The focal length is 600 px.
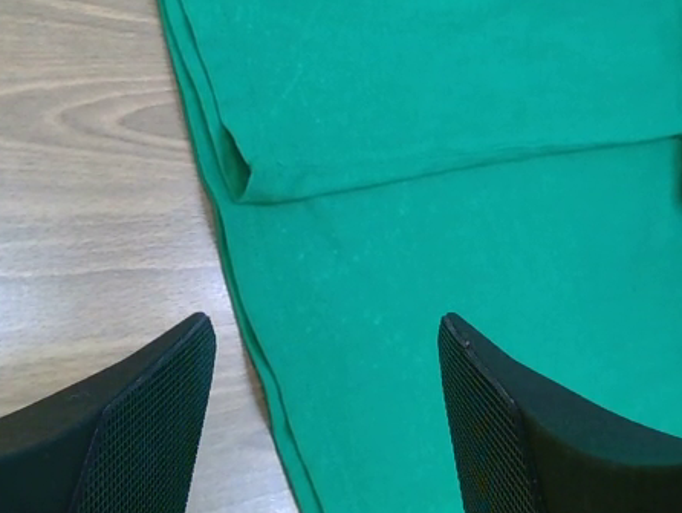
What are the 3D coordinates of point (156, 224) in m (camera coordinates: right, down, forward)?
(-0.081, -0.014, 0.264)

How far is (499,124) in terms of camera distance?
370mm

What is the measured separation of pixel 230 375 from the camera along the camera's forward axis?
0.888ft

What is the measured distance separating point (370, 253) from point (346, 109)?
0.253ft

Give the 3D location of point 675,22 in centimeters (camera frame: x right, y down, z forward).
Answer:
(27.8, -19.4, 48.8)

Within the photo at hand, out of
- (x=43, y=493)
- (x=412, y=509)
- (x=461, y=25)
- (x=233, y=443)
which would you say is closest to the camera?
(x=43, y=493)

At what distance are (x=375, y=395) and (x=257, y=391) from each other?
0.063m

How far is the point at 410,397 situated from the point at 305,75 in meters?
0.175

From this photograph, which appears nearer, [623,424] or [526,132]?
[623,424]

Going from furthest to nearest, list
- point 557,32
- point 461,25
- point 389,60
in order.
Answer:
point 557,32
point 461,25
point 389,60

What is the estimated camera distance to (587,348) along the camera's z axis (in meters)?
0.383

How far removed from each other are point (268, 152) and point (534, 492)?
23.6 cm

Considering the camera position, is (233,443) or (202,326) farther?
(233,443)

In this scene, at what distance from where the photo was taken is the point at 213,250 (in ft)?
0.902

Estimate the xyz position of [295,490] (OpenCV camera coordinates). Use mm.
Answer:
(-21, 108, 277)

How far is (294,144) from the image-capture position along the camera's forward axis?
29.8 centimetres

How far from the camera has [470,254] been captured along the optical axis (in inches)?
13.68

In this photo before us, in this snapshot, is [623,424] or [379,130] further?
[379,130]

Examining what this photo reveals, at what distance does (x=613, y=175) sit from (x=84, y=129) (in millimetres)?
347

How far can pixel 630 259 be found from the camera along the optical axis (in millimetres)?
417

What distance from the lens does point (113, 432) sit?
89mm

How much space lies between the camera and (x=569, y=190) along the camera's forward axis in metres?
0.397

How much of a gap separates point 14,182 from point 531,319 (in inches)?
11.17
